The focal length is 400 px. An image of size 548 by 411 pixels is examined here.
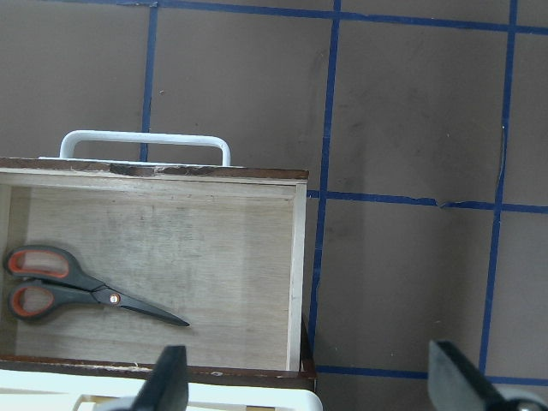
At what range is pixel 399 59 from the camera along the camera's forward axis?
0.52m

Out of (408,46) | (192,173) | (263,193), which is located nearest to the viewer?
(192,173)

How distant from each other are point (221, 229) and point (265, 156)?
0.15 metres

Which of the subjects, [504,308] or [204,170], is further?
[504,308]

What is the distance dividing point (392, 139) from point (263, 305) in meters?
0.28

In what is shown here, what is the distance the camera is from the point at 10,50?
1.717ft

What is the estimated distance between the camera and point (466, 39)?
0.52 m

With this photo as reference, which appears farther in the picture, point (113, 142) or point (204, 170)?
point (113, 142)

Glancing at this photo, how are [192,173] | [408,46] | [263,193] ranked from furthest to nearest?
[408,46] > [263,193] > [192,173]

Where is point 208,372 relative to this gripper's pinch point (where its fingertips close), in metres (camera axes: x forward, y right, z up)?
(0.169, -0.067, -0.079)

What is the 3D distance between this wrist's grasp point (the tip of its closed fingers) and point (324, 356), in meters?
0.41

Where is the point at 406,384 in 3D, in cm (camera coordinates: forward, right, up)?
(53.9, 17.8, -24.0)

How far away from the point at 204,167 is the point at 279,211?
98mm

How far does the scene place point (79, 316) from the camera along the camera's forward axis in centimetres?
41.1

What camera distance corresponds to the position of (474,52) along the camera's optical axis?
20.59 inches

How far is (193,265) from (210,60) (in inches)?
10.90

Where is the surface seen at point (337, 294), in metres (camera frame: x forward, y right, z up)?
(0.535, 0.084, -0.118)

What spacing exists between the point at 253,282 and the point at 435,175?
0.948 feet

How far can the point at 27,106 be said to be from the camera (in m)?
0.53

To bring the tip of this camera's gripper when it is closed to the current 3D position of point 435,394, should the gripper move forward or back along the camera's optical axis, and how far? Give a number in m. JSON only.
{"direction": "back", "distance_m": 0.020}

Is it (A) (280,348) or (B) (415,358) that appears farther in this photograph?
(B) (415,358)

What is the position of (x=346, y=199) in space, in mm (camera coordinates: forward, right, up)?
(531, 95, 11)

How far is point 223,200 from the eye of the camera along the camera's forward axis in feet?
1.38

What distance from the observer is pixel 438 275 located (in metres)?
0.53

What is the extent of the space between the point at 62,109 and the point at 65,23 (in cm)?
11.2

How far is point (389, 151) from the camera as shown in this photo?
0.53 metres

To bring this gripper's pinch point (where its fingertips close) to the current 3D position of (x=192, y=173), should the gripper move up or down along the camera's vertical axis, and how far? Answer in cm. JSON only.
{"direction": "up", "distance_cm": 8.8}
